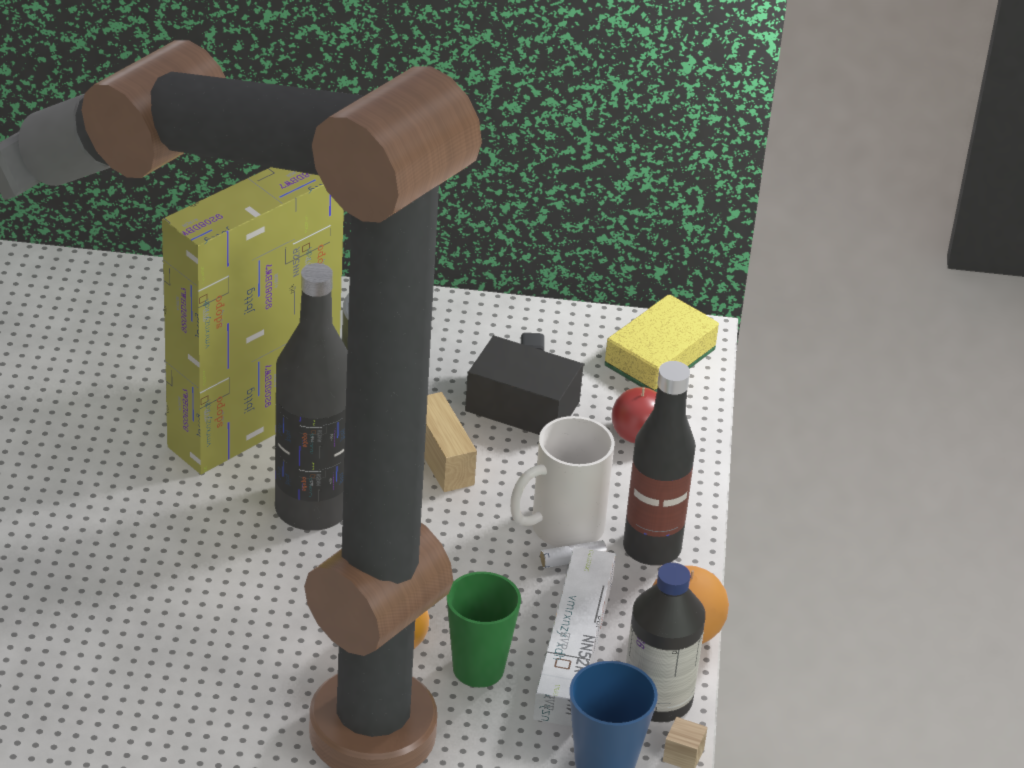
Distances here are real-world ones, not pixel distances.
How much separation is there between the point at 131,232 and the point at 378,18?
433mm

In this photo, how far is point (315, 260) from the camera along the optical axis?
113.47 inches

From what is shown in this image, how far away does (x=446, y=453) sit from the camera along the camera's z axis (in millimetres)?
2910

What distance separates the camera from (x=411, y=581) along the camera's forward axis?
8.252 ft

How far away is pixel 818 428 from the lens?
13.933ft

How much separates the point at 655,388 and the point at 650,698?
0.532 m

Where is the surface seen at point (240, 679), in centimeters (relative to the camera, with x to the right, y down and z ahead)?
(-25.8, 28.1, 271.9)

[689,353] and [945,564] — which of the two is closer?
[689,353]

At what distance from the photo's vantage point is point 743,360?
435.7cm

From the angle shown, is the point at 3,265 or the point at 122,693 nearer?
the point at 122,693

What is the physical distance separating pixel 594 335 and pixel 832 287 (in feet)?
4.685

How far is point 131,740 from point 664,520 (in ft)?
1.872

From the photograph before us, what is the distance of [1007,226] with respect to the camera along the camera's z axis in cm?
449.4

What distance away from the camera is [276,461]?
2855mm

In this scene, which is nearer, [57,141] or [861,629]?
[57,141]

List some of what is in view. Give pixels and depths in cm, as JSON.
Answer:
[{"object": "box", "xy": [574, 631], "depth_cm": 274.3}]

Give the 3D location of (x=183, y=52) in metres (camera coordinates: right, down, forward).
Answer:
(-0.289, -0.292, 2.516)

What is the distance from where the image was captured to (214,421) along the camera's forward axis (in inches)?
114.28
